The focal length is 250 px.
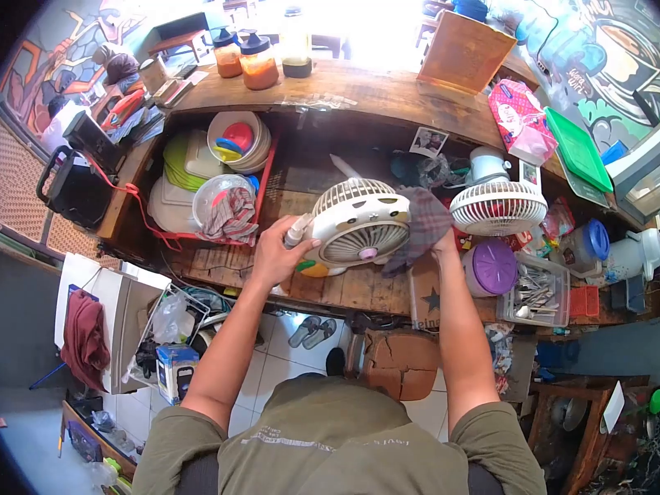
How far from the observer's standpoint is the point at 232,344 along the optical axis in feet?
1.191

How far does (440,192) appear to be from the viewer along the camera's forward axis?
1.989 feet

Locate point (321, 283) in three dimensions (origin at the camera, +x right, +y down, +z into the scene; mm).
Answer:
(-21, 91, 638)

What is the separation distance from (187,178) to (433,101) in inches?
23.93

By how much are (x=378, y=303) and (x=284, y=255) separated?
1.013 ft

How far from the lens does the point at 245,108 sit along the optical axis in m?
0.455

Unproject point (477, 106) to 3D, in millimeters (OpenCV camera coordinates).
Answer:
(331, -330, 442)

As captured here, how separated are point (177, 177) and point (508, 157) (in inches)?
30.91

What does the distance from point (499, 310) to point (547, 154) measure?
455 mm

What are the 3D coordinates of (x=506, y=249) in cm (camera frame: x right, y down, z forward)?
(45.4, 0.2, 54.0)

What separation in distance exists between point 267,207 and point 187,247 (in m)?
0.264

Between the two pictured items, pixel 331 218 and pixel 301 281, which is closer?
pixel 331 218

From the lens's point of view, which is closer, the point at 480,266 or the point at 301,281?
the point at 480,266

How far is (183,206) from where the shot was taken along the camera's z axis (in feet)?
1.853

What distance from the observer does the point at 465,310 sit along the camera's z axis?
1.258 ft

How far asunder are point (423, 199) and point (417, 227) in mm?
52

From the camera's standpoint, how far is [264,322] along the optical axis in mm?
1518

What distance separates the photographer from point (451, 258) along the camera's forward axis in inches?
16.92

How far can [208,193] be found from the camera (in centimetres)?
57.6

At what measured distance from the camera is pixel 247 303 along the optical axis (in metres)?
0.390

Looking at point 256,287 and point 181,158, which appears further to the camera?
point 181,158
